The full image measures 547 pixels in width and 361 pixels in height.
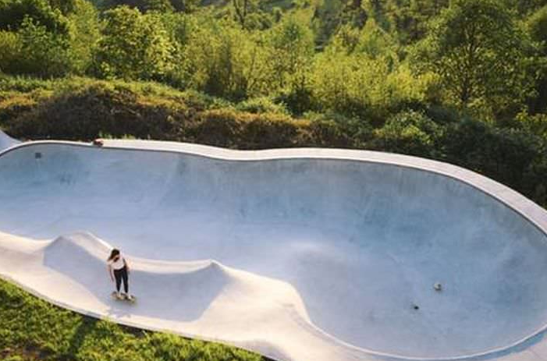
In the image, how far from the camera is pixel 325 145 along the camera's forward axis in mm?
18309

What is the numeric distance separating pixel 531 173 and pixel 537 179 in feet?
0.91

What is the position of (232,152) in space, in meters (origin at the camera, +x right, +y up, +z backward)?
(-1.32, 0.88, -14.48)

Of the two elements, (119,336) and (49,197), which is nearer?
(119,336)

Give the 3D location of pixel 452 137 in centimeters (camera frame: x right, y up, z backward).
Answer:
(697, 165, -1808)

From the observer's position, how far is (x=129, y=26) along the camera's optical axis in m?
26.8

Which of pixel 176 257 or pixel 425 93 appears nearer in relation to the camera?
pixel 176 257

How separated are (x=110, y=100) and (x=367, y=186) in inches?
483

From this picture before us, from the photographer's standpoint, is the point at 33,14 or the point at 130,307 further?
the point at 33,14

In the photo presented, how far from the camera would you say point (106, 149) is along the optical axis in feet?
49.7

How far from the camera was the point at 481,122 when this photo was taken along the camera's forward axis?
1893 cm

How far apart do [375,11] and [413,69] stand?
4960 centimetres

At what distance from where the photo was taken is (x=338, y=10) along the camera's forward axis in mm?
73920

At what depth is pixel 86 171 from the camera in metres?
15.0

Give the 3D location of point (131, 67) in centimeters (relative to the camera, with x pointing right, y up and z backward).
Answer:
(-863, 683, -2783)

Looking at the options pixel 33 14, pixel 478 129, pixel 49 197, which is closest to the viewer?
pixel 49 197

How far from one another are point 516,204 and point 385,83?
12.2 metres

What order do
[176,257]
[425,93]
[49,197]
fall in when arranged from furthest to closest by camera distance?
1. [425,93]
2. [49,197]
3. [176,257]

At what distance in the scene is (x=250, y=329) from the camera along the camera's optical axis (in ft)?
27.9

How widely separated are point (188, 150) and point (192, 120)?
211 inches

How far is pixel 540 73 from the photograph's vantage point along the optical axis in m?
32.0

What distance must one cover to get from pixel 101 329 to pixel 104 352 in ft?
2.23

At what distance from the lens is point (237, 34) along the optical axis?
2737cm
